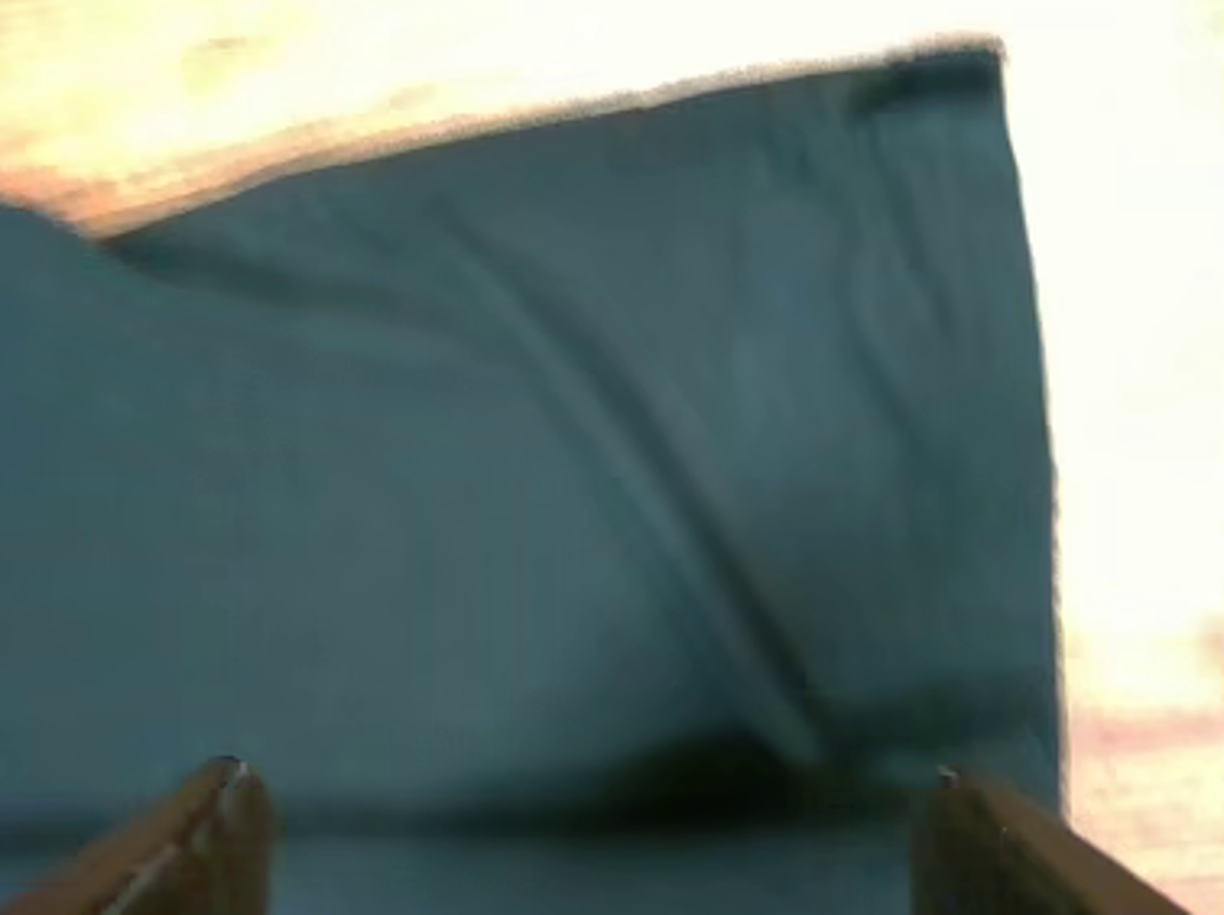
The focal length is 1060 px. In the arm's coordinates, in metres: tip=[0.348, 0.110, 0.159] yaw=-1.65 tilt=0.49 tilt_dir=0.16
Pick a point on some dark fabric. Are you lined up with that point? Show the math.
Dark fabric: pixel (472, 485)
Spot straight below the gripper: (676, 604)
Error right in the image ≈ -0.052 m
Error up in the image ≈ 0.029 m
Image right, in the arm's axes = (cos(yaw), sin(yaw)) = (cos(-1.65), sin(-1.65)) = (-0.079, -0.997)
Image up, in the arm's axes = (-sin(yaw), cos(yaw)) = (0.997, -0.079)
Move = error right × image right + error up × image up = -0.052 × (-0.079, -0.997) + 0.029 × (0.997, -0.079) = (0.033, 0.050) m
Target = tip + move = (0.348, 0.110) + (0.033, 0.050) = (0.381, 0.160) m
Length of the move = √(0.033² + 0.050²) = 0.060 m
Lined up (within 0.02 m)? 0.060 ≥ 0.02, so no
